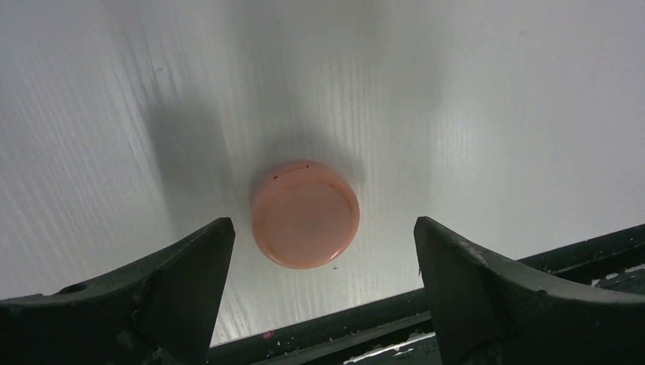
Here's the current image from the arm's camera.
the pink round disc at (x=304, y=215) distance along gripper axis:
0.9 centimetres
